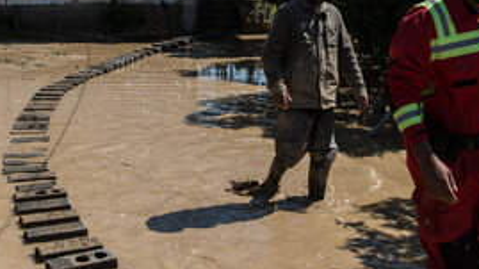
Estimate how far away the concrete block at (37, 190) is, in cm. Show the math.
Edge pixels: (13, 194), (56, 187)
Real size ≈ 39.2 cm
Apparent size = √((56 − 13)² + (194 − 187)²) = 44 px
Focal length ≈ 710 px
Depth = focal length × real size / apparent size = 710 × 39.2 / 44 = 632.5 cm
